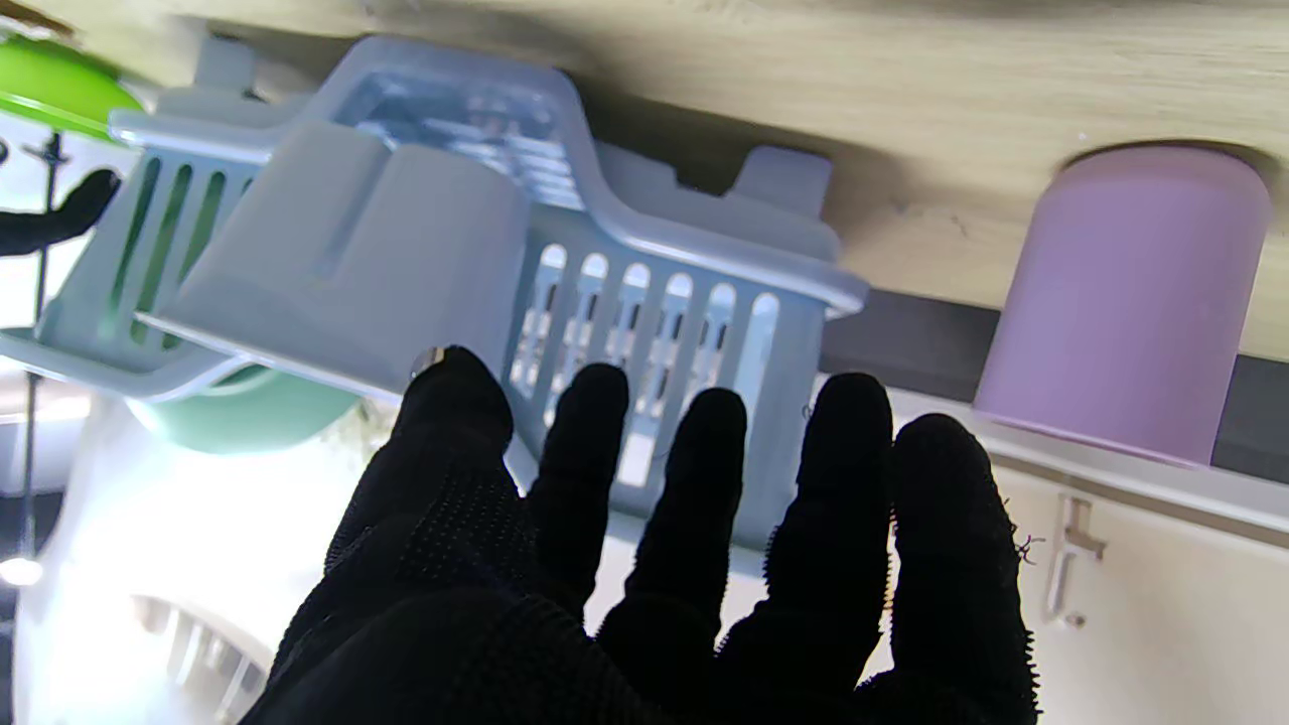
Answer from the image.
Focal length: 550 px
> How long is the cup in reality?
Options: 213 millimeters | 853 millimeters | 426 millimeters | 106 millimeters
106 millimeters
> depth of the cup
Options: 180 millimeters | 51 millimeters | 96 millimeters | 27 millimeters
180 millimeters
